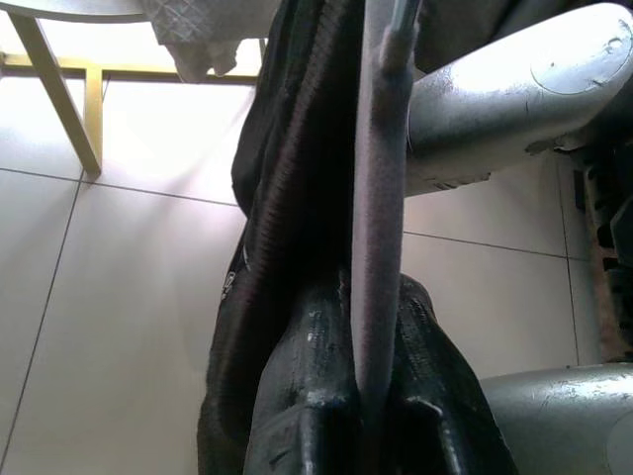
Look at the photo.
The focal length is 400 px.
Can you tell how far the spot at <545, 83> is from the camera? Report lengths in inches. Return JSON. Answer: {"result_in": 8.5}
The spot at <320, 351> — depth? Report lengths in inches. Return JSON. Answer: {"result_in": 2.4}
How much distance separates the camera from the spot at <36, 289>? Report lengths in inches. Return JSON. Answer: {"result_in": 27.2}
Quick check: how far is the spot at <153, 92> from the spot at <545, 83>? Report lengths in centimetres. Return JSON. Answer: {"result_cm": 81.6}
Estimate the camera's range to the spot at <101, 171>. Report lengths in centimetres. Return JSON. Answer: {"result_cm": 77.6}
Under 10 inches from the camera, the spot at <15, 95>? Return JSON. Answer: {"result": false}
